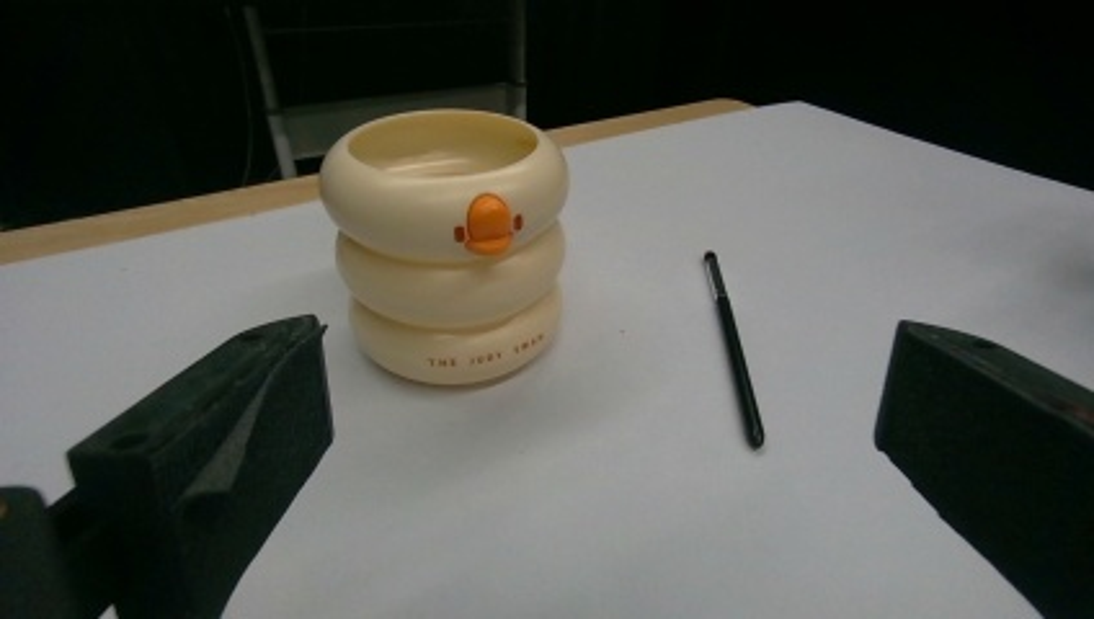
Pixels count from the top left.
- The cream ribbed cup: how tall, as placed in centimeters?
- I'd say 10 centimeters.
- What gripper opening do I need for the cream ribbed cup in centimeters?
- Something like 10 centimeters.
